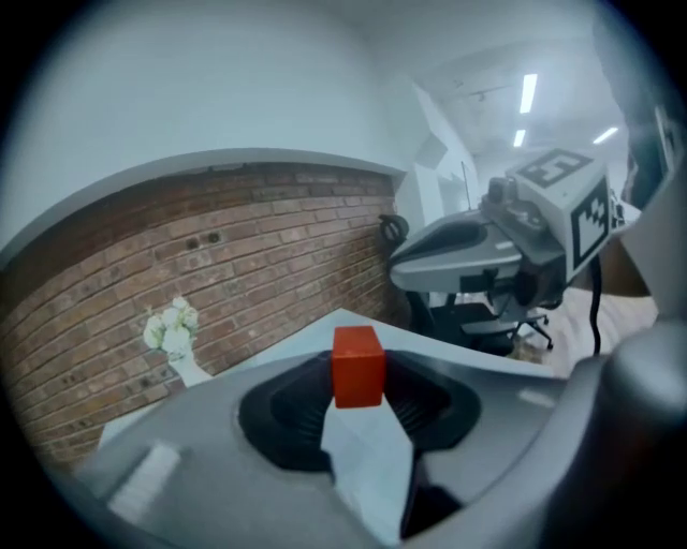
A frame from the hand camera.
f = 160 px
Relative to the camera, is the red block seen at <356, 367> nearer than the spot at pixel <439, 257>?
yes
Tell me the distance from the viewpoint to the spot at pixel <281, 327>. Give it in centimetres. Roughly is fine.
Its depth is about 60 cm.
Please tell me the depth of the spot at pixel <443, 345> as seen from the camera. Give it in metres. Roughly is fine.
About 0.41 m from the camera.
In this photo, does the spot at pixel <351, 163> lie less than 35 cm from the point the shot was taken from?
no
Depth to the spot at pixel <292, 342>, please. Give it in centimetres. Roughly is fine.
About 58 cm.
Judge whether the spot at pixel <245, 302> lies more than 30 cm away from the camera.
yes
